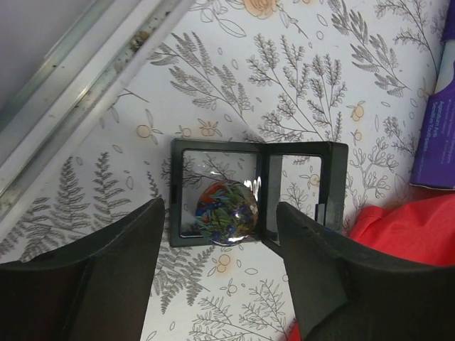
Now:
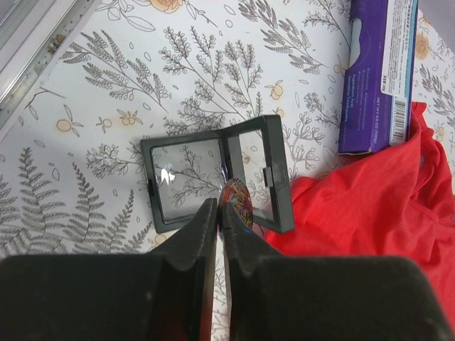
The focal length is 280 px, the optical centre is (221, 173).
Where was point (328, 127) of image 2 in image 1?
[403, 155]
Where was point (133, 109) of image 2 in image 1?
[214, 120]
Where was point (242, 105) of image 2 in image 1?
[322, 124]
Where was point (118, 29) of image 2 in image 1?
[209, 32]
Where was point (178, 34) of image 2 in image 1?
[267, 42]
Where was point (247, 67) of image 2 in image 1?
[332, 84]
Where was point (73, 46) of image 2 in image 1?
[162, 47]
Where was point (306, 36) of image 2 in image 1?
[394, 55]
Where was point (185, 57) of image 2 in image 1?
[272, 68]
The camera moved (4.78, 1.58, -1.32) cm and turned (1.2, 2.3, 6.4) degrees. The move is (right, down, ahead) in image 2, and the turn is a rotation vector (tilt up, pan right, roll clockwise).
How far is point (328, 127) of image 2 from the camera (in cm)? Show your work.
Same point in image 1: (403, 155)
Lens distortion: small
Without the rotation = (403, 155) rotated by (-1.2, -2.3, -6.4) degrees = (384, 142)
Disparity in x = 384 - 328 = 56 px
Pixels from centre = 384 - 221 = 163 px
Depth = (focal length * move right - pixels from centre * move ahead) / disparity = (280 * 4.78 - 163 * (-1.32)) / 56 = (1338.4 - (-215.16)) / 56 = 1553.56 / 56 = 27.7 cm
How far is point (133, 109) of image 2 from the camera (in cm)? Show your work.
Same point in image 1: (214, 120)
Lens distortion: small
Without the rotation = (214, 120) rotated by (-1.2, -2.3, -6.4) degrees = (197, 128)
Disparity in x = 197 - 133 = 64 px
Pixels from centre = 197 - 221 = -24 px
Depth = (focal length * move right - pixels from centre * move ahead) / disparity = (280 * 4.78 - (-24) * (-1.32)) / 64 = (1338.4 - 31.68) / 64 = 1306.72 / 64 = 20.4 cm
